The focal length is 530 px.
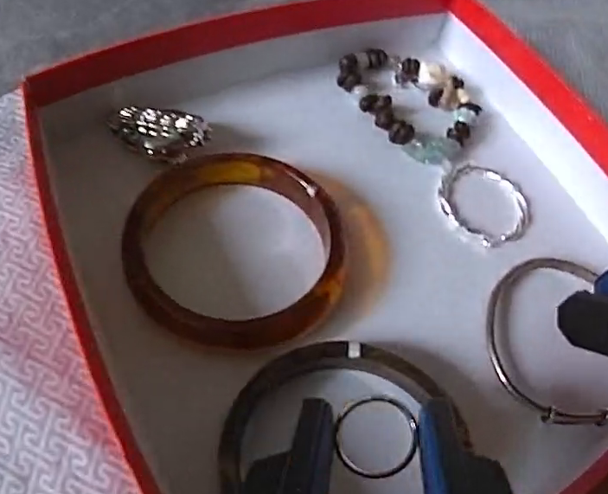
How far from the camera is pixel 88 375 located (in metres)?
0.12

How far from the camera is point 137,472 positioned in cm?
10.7

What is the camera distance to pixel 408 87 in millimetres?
239

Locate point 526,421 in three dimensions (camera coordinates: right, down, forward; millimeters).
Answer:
(72, 58, 157)

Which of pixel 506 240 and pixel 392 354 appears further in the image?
pixel 506 240

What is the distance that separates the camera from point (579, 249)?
20.1cm

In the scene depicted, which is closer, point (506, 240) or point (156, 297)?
point (156, 297)

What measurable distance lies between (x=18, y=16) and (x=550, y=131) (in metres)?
0.30

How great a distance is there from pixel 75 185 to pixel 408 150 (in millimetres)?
133

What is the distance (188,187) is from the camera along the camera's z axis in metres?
0.19

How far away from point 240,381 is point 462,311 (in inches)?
3.14

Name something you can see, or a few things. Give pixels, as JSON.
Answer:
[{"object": "thin plain ring", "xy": [377, 448]}, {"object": "dark bangle", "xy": [247, 429]}]

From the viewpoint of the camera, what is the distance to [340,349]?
15.7cm

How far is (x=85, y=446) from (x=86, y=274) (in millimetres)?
56

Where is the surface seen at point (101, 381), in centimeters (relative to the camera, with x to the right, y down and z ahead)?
(-5.0, 3.2, 12.0)

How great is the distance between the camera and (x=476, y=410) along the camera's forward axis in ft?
0.52

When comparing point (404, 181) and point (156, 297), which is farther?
point (404, 181)

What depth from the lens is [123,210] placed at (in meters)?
0.18
